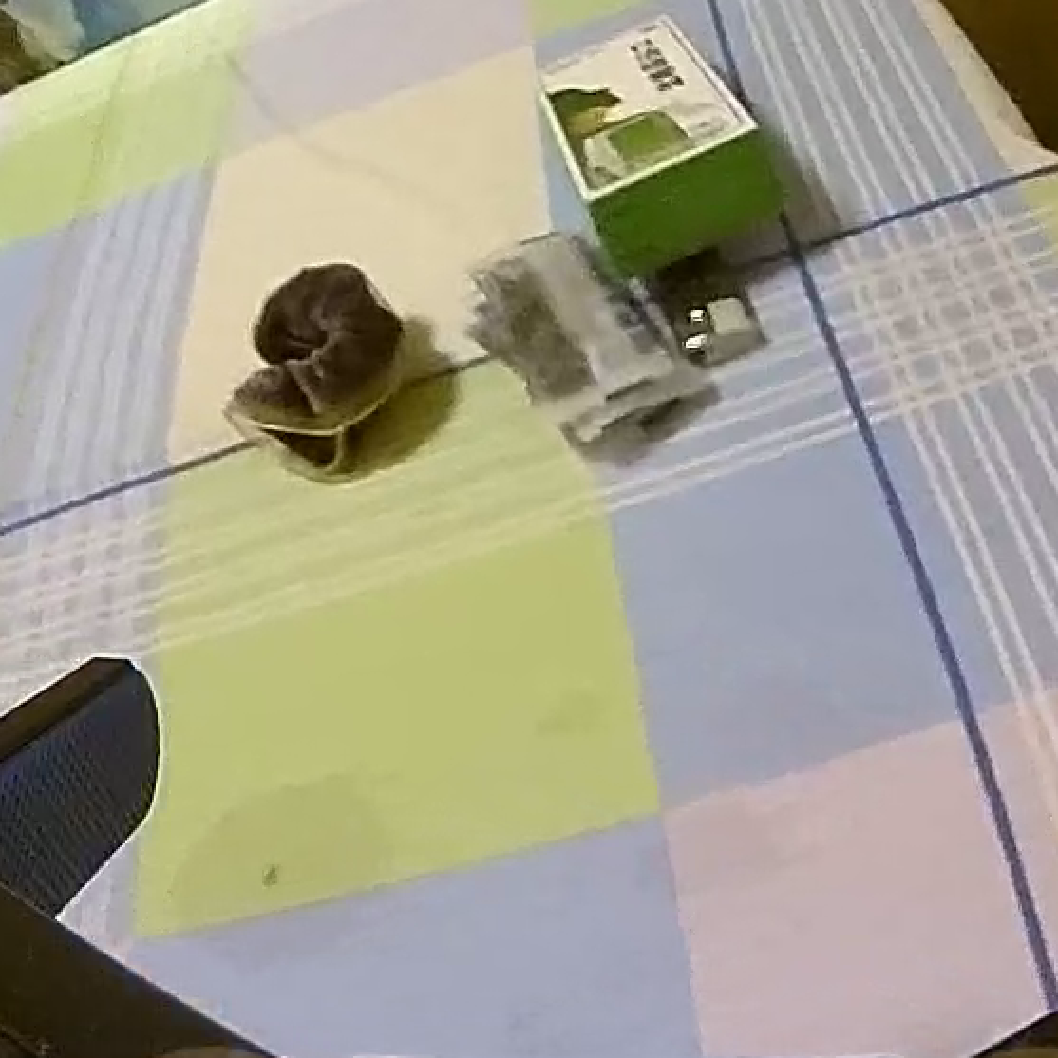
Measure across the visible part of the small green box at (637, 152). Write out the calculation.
True span ≈ 5.5 cm
Opposite edges: (577, 180), (741, 106)
Span in pixels = sqrt((741 - 577)^2 + (180 - 106)^2) = 180 px
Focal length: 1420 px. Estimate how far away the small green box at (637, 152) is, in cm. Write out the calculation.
Distance from the camera = focal length * true span / span in pixels = 1420 * 5.5 / 180 = 43.4 cm
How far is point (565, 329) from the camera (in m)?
0.423
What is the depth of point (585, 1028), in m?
0.292
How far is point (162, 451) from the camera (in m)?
0.477
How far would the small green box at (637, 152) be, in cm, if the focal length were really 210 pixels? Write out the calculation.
Distance from the camera = focal length * true span / span in pixels = 210 * 5.5 / 180 = 6.4 cm
